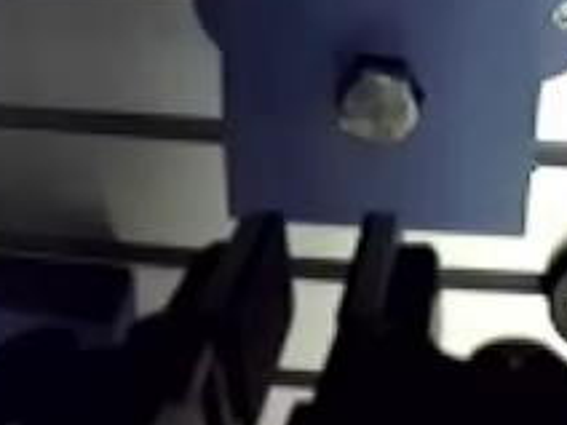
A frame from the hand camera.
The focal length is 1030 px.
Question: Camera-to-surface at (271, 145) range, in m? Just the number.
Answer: 0.245

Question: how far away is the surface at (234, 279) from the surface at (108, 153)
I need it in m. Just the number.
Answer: 0.196

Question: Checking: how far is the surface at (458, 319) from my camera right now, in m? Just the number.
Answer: 0.352

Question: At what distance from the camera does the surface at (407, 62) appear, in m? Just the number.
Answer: 0.228

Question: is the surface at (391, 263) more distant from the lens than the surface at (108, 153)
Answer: No.

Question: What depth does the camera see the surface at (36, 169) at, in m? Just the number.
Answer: 0.348

